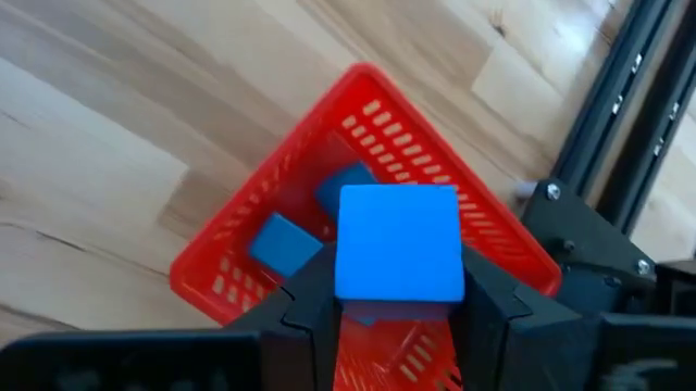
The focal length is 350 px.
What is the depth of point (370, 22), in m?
0.203
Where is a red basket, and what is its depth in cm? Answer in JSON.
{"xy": [235, 255], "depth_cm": 17.9}
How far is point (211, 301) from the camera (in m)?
0.125
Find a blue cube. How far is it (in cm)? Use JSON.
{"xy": [397, 241], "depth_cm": 8.1}
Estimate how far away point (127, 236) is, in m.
0.165
